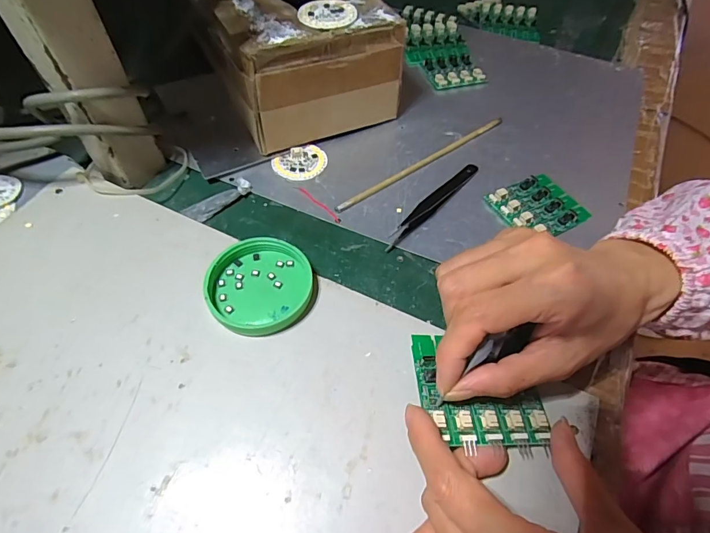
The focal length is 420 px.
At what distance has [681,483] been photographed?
31.7cm

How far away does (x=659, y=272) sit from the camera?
0.226 m

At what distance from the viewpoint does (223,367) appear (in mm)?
242

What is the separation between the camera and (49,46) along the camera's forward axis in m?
0.245

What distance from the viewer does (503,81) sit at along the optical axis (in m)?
0.432

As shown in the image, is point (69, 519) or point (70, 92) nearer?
point (69, 519)

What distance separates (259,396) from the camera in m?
0.233

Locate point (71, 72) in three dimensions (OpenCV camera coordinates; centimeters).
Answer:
(-17.0, -11.6, 25.9)

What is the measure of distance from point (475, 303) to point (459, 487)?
77 mm

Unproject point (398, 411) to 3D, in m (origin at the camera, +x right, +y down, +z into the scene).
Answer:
(0.024, 0.080, 0.227)

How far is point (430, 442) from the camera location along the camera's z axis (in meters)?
0.188

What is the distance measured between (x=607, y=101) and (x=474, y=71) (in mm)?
138

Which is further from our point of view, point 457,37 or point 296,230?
point 457,37

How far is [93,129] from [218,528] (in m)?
0.253

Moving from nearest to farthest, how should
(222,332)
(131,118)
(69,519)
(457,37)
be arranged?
(69,519) < (222,332) < (131,118) < (457,37)

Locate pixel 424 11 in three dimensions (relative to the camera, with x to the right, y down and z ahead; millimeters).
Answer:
(85, -308, 511)

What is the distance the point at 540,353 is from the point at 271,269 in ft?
0.551

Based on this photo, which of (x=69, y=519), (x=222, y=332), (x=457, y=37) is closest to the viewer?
(x=69, y=519)

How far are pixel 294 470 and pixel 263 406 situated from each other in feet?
0.123

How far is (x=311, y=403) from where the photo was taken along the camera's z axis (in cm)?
23.1

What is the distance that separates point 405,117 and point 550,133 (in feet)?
0.440

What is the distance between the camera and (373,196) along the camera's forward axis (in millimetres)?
331
